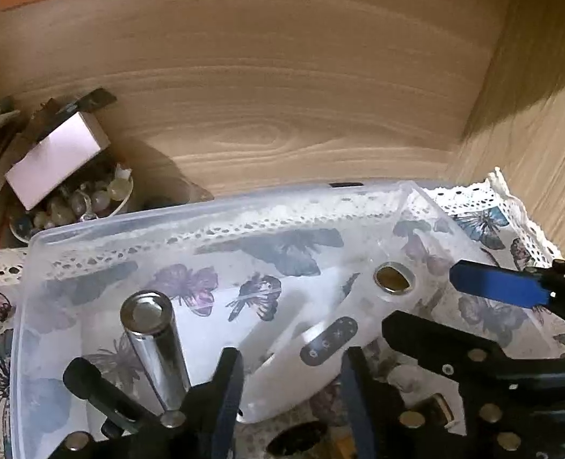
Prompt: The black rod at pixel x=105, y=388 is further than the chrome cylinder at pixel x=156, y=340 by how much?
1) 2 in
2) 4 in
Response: 1

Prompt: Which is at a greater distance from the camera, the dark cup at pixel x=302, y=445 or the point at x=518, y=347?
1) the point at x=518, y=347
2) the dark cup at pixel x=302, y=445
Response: 1

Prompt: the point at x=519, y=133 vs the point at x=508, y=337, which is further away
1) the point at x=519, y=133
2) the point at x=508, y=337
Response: 1

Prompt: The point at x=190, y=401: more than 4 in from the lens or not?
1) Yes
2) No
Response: 2

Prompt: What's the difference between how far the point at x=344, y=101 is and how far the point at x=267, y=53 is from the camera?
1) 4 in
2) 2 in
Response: 2

